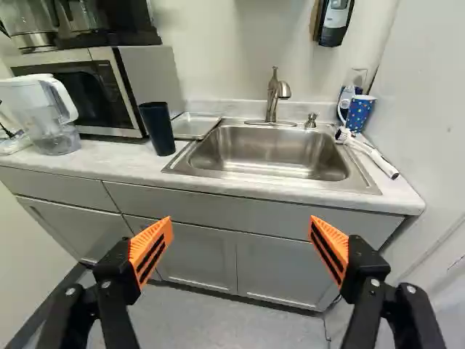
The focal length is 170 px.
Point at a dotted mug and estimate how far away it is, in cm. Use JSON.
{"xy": [359, 111], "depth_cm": 66.4}
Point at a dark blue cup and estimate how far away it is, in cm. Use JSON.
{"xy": [158, 129], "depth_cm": 53.5}
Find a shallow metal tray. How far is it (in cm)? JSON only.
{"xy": [195, 126], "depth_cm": 79.3}
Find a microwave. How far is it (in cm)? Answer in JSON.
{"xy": [94, 91], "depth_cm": 57.9}
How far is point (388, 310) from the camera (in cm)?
10.0
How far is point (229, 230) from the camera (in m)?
0.568
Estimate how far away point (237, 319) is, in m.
0.817
